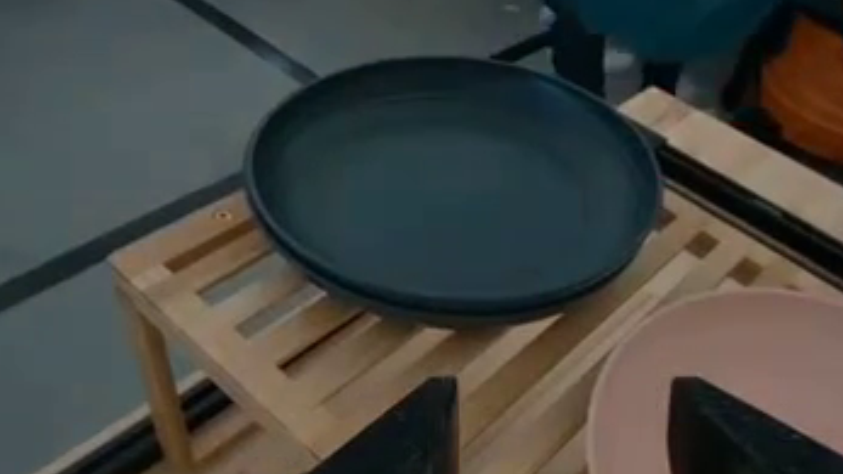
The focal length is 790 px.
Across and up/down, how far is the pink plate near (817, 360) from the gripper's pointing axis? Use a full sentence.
It's 4.9 inches to the right and 3.6 inches down in the gripper's frame.
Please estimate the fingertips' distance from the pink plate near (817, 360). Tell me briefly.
Distance is 10.4 inches.
